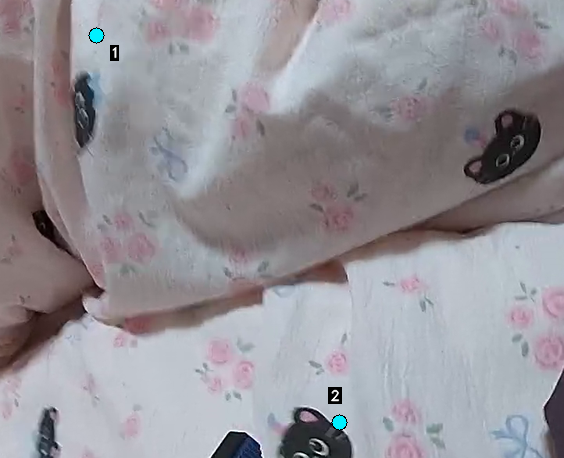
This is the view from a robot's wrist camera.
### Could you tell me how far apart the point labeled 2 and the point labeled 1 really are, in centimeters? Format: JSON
{"estimate_cm": 17.4}

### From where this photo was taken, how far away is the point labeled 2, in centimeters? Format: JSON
{"estimate_cm": 13.9}

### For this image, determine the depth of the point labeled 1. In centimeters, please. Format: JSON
{"estimate_cm": 17.8}

